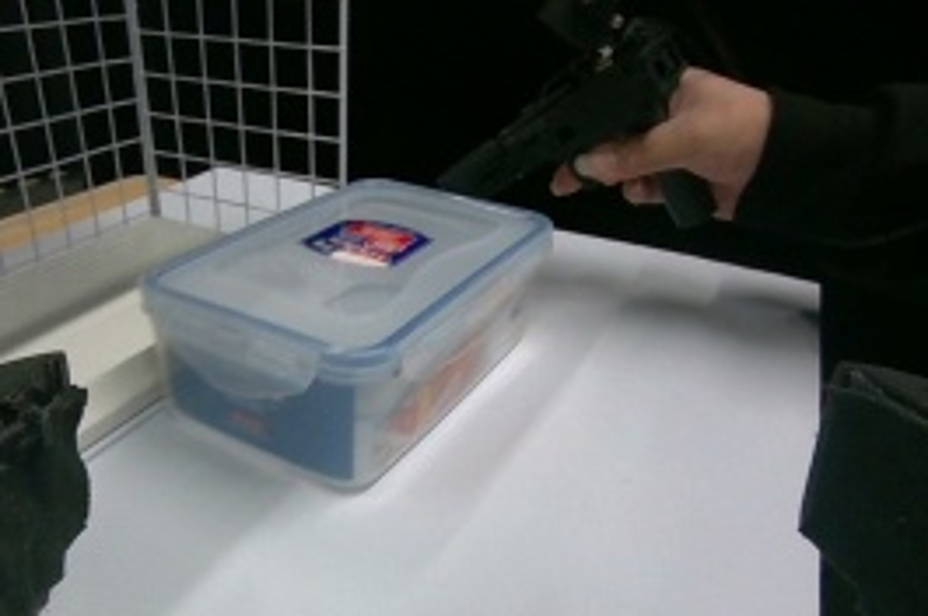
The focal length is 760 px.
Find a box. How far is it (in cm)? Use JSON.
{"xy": [348, 292], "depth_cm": 31.8}
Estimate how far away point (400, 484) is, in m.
0.315
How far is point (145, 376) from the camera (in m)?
0.359
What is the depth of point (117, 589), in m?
0.260
